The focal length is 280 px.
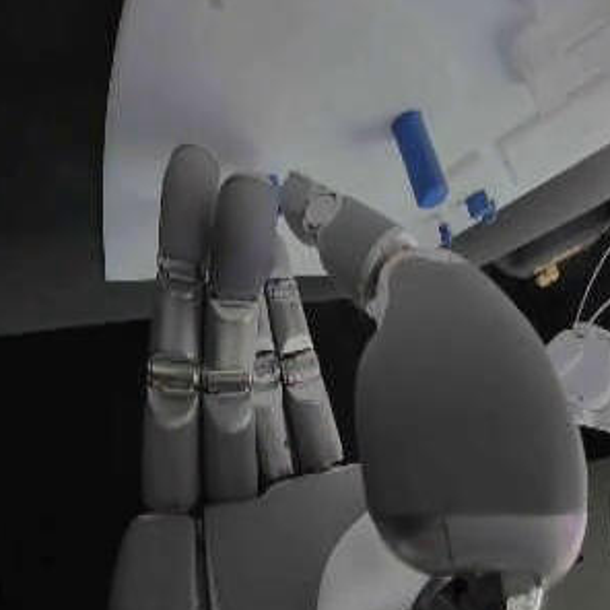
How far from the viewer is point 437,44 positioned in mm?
93

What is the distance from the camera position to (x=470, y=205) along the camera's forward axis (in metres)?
0.226

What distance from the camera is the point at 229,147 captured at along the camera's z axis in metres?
0.121

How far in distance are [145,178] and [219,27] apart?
2.79 inches

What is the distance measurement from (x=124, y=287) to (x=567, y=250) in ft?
5.271

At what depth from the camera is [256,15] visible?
0.231 feet

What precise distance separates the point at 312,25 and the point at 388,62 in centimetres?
4.1

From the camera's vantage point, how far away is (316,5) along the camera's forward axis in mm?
72

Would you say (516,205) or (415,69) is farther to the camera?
(516,205)

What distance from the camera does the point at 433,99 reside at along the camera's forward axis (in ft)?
0.405

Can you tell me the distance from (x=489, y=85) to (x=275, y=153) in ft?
0.410

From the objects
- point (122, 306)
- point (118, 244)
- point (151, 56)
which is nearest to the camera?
point (151, 56)

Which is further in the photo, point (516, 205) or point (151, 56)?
point (516, 205)

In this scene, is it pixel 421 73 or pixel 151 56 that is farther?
pixel 421 73

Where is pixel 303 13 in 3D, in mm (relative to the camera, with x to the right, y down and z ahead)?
(-3, -78, 74)

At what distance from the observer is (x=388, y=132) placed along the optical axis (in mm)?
142

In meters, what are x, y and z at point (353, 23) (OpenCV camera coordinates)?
(0.015, -0.085, 0.082)

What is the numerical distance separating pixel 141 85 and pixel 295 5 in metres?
0.057

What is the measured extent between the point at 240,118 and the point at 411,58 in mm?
79

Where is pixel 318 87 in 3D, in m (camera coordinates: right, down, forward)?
(0.004, -0.075, 0.106)

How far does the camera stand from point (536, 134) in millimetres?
152

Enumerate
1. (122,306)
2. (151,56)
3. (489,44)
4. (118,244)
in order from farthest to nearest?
(122,306)
(118,244)
(489,44)
(151,56)

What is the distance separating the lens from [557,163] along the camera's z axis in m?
0.200
